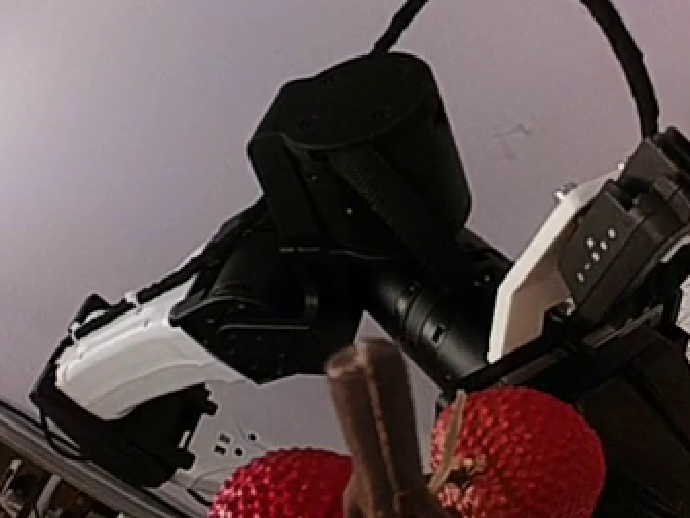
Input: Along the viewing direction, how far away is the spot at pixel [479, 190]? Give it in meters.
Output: 0.697 m
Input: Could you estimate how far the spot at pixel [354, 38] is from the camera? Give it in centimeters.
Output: 63.7 cm
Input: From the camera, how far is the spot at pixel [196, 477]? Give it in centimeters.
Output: 50.0 cm
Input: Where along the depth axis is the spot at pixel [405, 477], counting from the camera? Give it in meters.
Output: 0.079 m
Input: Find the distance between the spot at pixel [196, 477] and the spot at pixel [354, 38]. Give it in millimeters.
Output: 413 mm
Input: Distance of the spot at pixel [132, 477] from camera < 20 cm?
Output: no
